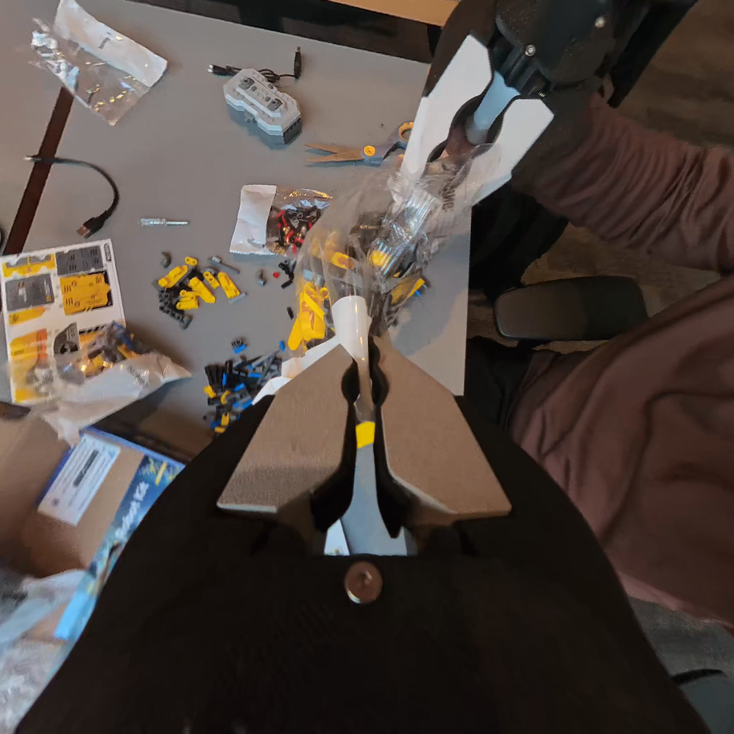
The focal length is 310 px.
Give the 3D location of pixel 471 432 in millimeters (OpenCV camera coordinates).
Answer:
(28, 18, 82)

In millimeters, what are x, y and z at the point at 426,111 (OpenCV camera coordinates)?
(34, -146, 176)

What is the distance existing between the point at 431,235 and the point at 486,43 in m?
0.12

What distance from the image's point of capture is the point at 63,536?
0.33 metres

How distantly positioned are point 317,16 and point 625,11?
62.5 centimetres

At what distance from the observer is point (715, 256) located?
1.118ft

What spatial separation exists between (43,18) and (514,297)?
0.79 metres

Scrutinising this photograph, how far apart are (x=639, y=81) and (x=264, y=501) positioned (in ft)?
8.04

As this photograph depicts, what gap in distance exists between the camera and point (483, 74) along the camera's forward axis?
0.574ft

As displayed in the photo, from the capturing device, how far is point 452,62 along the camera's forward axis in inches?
6.82

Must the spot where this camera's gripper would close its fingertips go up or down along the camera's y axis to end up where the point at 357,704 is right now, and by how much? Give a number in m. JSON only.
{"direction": "down", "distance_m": 0.057}

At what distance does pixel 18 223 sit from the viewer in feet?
1.28

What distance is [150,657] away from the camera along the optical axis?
4.2cm

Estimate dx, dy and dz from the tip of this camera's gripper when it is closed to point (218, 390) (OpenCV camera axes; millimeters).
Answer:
(-182, 44, 224)

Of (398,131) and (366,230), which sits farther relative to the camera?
(398,131)

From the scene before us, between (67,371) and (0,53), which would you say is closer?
(67,371)

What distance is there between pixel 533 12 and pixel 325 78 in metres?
0.43

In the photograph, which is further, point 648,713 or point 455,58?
point 455,58

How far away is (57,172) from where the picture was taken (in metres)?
0.41

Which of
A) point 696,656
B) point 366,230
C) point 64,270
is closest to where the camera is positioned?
point 366,230

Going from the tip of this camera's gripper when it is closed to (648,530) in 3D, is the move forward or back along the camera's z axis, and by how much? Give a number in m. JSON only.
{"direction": "forward", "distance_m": 0.176}

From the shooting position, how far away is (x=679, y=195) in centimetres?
32.4

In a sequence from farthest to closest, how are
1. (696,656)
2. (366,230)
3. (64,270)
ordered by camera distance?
1. (696,656)
2. (64,270)
3. (366,230)

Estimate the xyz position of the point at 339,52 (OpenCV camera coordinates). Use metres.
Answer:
(-0.044, -0.502, 0.492)

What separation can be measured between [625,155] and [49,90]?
727mm

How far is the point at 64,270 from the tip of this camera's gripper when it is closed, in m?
0.46

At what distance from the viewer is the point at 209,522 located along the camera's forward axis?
0.06 m
